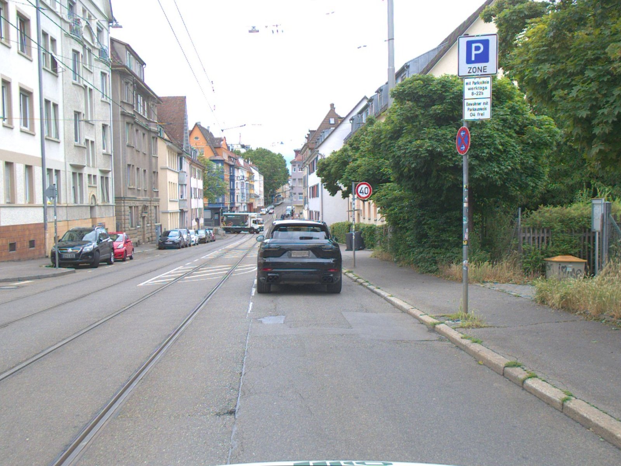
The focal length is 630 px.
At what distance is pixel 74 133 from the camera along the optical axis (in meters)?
35.2

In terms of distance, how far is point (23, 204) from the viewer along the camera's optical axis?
2824cm

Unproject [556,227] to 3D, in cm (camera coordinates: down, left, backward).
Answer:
(-12, -604, -1540)

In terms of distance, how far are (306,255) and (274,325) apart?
413 centimetres

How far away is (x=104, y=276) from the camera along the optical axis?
20807mm

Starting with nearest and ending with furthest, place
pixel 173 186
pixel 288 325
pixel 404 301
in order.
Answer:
pixel 288 325
pixel 404 301
pixel 173 186

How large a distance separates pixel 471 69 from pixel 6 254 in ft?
75.3

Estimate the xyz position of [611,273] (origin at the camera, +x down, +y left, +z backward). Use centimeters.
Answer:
(68, -539, -1123)

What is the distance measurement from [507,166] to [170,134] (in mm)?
67138

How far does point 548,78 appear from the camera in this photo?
298 inches

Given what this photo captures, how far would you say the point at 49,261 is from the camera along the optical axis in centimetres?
2697

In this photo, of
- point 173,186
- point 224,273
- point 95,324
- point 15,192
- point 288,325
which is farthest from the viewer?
point 173,186

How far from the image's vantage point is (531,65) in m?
7.83

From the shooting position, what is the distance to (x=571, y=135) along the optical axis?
7251mm

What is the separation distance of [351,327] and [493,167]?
705 cm

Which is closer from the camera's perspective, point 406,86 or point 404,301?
point 404,301

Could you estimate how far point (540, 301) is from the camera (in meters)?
11.1

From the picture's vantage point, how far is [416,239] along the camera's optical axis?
65.7 feet

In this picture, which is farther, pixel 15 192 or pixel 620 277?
pixel 15 192

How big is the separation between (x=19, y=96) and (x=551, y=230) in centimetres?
2361

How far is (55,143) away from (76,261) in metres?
9.82

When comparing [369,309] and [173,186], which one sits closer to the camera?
[369,309]

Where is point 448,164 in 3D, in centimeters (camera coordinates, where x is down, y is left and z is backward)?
(-158, -330, -1504)
